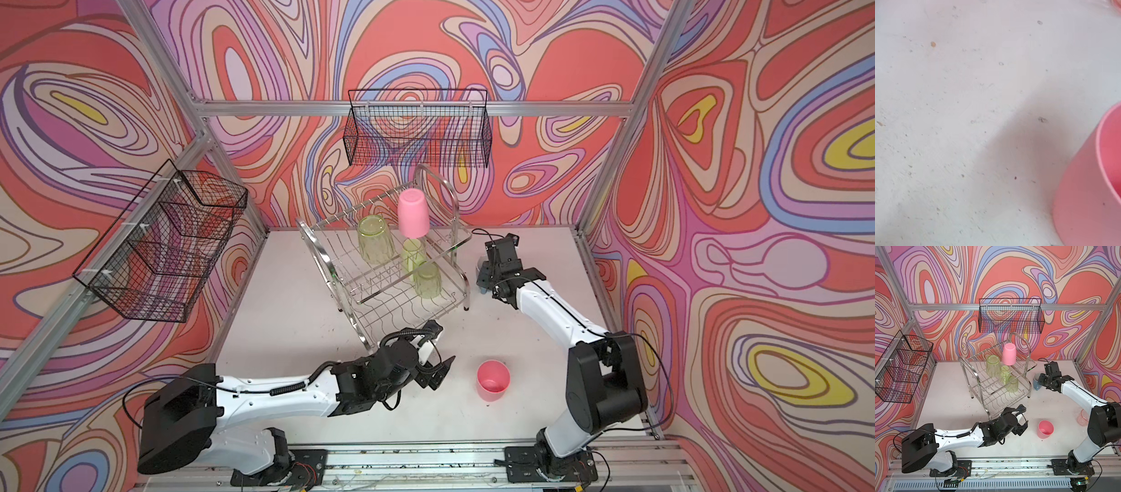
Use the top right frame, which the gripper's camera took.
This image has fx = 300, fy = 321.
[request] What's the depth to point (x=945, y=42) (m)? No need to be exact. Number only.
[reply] 0.33
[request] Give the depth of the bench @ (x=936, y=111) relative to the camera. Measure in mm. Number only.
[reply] 288
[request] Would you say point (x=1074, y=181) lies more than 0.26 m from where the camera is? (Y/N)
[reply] N
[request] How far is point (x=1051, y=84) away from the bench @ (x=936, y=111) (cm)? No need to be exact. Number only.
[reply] 12
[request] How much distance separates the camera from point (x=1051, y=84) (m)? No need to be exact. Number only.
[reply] 0.33
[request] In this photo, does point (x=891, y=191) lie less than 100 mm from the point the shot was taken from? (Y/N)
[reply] N
